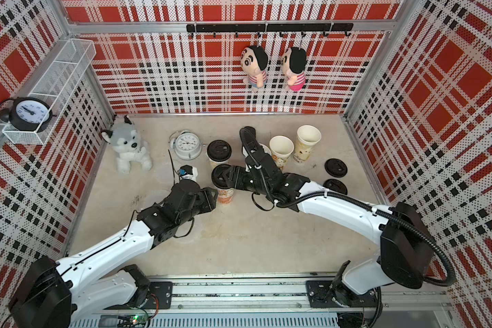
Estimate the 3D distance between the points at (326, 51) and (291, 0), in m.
0.277
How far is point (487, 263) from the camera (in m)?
0.633
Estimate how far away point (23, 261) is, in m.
0.714
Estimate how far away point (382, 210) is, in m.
0.464
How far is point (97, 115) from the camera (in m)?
1.168
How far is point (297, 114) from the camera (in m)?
1.276
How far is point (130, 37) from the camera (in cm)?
96.4
